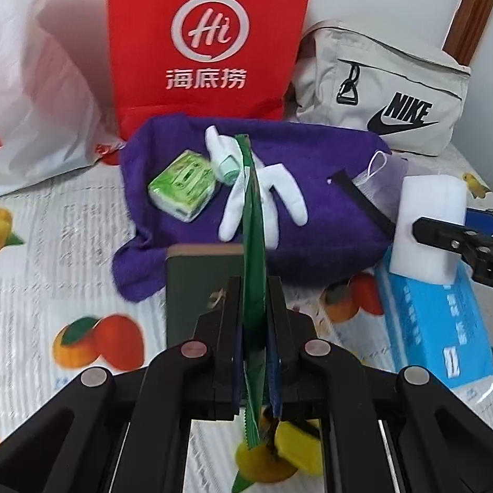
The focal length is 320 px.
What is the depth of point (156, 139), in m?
0.369
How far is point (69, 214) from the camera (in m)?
0.307
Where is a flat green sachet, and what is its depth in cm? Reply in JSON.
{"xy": [252, 260], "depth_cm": 10.3}
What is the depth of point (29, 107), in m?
0.230
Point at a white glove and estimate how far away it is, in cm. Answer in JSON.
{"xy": [287, 191], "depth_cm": 34.6}
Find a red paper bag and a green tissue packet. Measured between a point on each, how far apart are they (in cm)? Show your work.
Red paper bag: pixel (210, 30), depth ≈ 31.5 cm
Green tissue packet: pixel (182, 192), depth ≈ 32.0 cm
Difference across the image ≈ 18.1 cm
Depth difference = 32.0 − 31.5 = 0.5 cm
Straight-line distance = √(difference across the image² + depth difference²) = √(18.1² + 0.5²) = 18.1 cm
